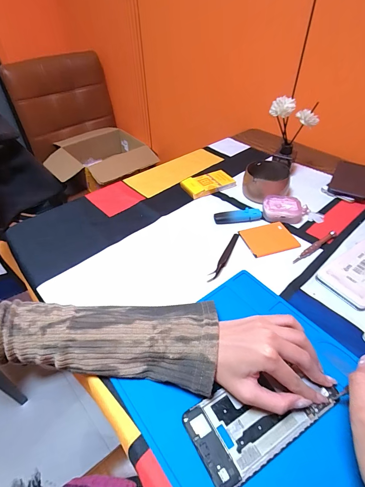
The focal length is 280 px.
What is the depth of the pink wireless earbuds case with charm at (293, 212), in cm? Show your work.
Opposite edges: (262, 213), (323, 216)
Real size ≈ 10.9 cm
Apparent size = √((323 - 262)² + (216 - 213)²) = 61 px
Depth = focal length · real size / apparent size = 280 · 10.9 / 61 = 50.0 cm
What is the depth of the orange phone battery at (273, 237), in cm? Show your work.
Opposite edges: (238, 232), (300, 246)
Real size ≈ 10.5 cm
Apparent size = √((300 - 238)² + (246 - 232)²) = 64 px
Depth = focal length · real size / apparent size = 280 · 10.5 / 64 = 45.9 cm
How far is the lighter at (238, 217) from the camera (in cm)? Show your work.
Opposite edges: (214, 220), (262, 213)
Real size ≈ 8.7 cm
Apparent size = √((262 - 214)² + (220 - 213)²) = 49 px
Depth = focal length · real size / apparent size = 280 · 8.7 / 49 = 49.7 cm
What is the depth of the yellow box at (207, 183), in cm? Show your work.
Opposite edges: (184, 190), (230, 176)
Real size ≈ 9.9 cm
Apparent size = √((230 - 184)² + (190 - 176)²) = 48 px
Depth = focal length · real size / apparent size = 280 · 9.9 / 48 = 57.8 cm
